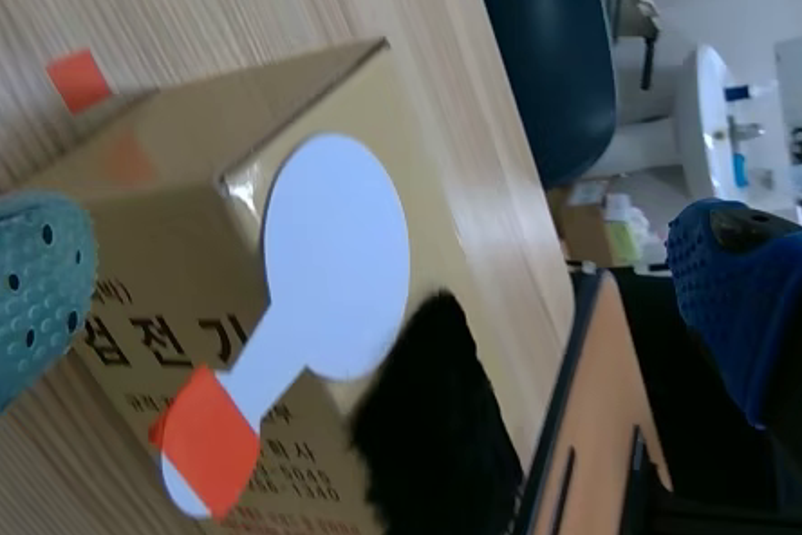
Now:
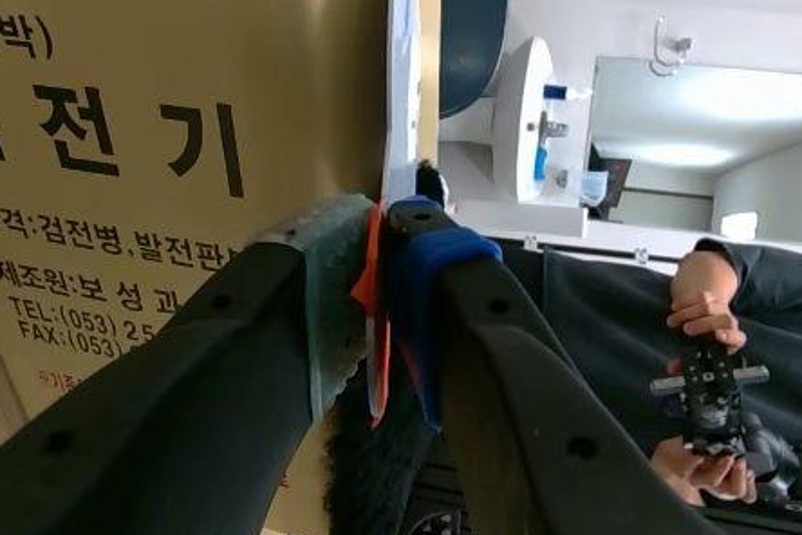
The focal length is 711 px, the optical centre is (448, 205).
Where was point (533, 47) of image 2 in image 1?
[700, 56]
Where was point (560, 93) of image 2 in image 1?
[743, 92]
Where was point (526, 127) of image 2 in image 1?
[713, 137]
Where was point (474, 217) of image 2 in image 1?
hidden
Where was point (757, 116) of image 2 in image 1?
out of view
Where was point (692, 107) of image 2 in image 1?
out of view
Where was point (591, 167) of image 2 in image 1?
out of view
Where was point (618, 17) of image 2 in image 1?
out of view
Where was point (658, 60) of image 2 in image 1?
out of view
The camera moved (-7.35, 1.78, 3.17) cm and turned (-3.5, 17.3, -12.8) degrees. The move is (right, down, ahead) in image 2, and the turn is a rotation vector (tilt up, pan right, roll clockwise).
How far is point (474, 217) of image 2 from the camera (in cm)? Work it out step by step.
In image 1: hidden, so can't triangulate
Depth: about 256.2 cm
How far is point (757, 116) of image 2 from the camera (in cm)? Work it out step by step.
In image 1: out of view, so can't triangulate
Depth: about 284.5 cm
